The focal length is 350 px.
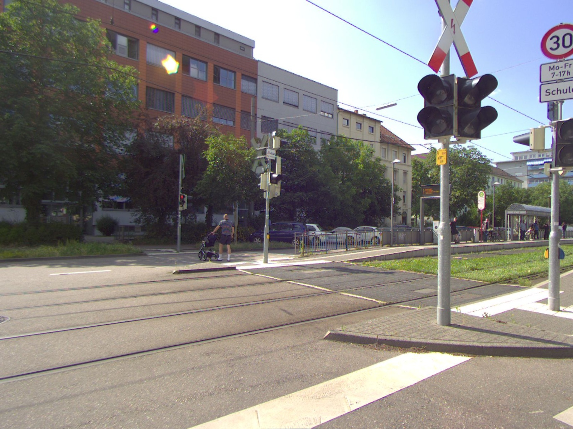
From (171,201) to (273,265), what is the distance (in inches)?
553

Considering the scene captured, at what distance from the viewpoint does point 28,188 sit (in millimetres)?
18393

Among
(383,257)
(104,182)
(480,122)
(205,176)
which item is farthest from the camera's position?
(104,182)

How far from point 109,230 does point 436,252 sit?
3268cm

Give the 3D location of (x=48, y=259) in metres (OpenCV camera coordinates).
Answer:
(-8.71, 1.59, 13.35)

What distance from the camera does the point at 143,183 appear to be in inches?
905

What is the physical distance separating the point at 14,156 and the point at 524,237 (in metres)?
36.8

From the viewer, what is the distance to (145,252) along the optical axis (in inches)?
658

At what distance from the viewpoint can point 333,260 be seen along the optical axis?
42.1ft

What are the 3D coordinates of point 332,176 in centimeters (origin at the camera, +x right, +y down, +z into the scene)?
(458, -361, 3437)

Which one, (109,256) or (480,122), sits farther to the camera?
(109,256)

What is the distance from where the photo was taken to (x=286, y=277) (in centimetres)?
908

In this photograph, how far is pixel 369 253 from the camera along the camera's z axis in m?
14.4

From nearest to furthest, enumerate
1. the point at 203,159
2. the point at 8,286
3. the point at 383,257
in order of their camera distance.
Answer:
the point at 8,286 < the point at 383,257 < the point at 203,159

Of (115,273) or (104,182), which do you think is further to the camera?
(104,182)

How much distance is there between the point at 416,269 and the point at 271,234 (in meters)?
14.4

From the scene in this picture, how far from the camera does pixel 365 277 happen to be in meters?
9.11

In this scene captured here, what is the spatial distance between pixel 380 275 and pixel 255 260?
15.3ft

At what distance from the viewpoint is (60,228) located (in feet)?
67.0

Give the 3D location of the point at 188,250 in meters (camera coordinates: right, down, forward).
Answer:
(-5.01, 1.80, 18.42)

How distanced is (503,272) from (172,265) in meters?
9.74

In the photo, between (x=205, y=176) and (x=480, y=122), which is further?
(x=205, y=176)

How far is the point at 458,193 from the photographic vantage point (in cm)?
4811
